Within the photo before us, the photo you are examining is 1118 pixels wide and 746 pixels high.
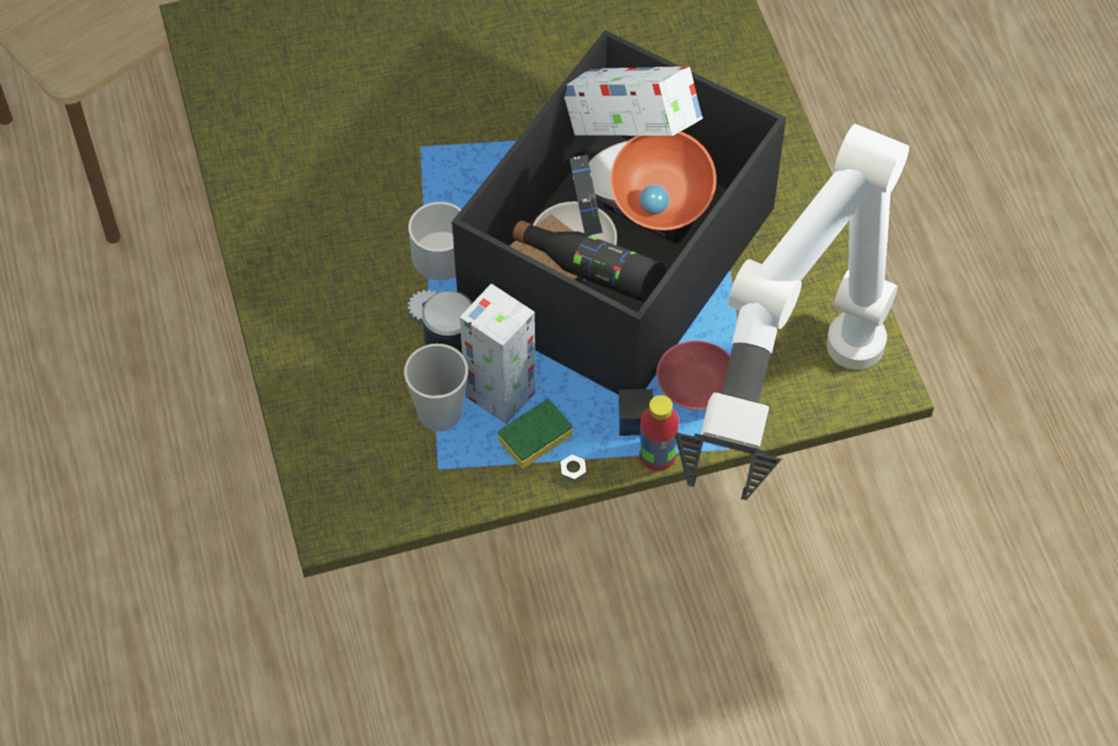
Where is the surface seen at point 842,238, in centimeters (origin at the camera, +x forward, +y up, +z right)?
(328.6, 19.8, 41.9)

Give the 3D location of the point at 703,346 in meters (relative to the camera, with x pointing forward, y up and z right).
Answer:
(3.161, 0.038, 0.206)

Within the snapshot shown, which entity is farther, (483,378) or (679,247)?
(679,247)

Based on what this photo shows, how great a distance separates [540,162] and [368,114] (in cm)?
34.4

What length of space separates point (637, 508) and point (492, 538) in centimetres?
26.6

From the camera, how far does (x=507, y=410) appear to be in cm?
309.3

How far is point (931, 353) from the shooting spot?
13.644ft

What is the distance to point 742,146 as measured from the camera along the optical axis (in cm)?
322.5

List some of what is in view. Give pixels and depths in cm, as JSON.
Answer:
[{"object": "bottle", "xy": [595, 259], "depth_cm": 307.6}]

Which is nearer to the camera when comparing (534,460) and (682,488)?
(534,460)

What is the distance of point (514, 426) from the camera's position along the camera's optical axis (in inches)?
121.55

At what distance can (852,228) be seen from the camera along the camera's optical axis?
2825 millimetres

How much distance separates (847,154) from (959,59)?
1.990m

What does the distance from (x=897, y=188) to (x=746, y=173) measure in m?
1.343

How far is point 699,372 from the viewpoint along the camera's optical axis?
10.372 ft

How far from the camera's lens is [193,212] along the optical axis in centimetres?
433.2

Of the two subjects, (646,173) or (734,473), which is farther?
(734,473)

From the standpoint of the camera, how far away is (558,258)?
311.0cm
